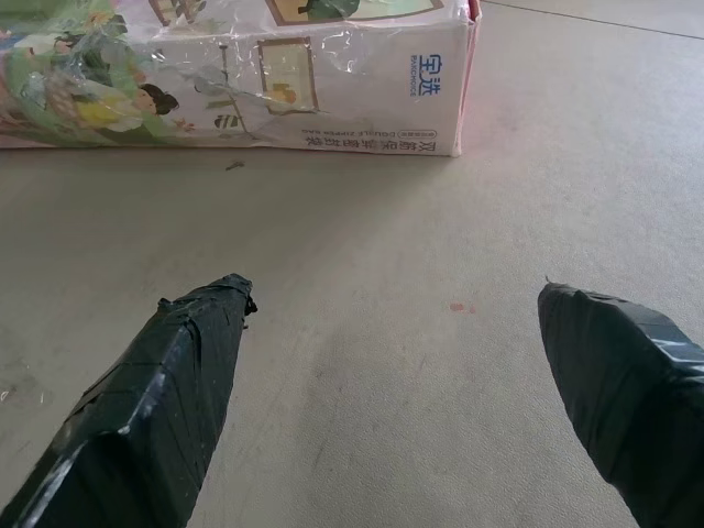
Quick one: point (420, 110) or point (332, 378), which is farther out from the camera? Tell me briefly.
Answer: Point (420, 110) is further away.
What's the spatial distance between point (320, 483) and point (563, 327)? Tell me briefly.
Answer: It's about 7.2 cm.
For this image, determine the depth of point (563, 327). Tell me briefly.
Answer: Point (563, 327) sits about 9.2 cm away.
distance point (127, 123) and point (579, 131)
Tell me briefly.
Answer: Roughly 20.3 cm in a straight line.
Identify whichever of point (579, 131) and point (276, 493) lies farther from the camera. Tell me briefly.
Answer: point (579, 131)
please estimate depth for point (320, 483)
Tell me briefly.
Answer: 11.3 cm from the camera.
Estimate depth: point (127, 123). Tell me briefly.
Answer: The depth is 19.3 cm.
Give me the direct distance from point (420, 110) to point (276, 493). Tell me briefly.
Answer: About 14.8 cm apart.
